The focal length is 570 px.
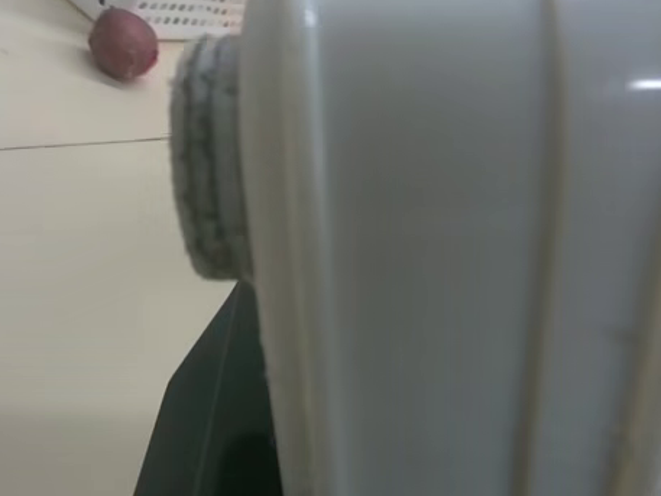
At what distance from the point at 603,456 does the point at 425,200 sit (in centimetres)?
3.1

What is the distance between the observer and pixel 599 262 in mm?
50

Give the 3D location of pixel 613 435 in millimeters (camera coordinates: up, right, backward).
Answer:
(-18, 27, -55)

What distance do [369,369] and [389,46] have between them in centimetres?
2.9

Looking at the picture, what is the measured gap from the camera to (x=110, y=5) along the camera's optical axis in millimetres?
537

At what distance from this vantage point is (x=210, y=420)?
2.39 inches

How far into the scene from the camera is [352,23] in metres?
0.048

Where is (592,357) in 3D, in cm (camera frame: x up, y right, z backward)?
(-1.0, 2.4, -5.3)

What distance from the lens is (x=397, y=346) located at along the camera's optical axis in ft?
0.174

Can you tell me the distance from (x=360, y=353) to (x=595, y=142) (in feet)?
0.089

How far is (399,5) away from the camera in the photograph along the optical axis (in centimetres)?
4.8

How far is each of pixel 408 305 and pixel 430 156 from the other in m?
0.014

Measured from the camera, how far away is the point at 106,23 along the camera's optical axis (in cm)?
47.1

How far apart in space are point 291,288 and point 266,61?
0.020m

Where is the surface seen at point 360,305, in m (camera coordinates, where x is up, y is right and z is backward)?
(-0.005, 0.003, -0.052)

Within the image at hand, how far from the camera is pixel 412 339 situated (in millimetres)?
53

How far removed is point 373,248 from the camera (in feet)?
0.165
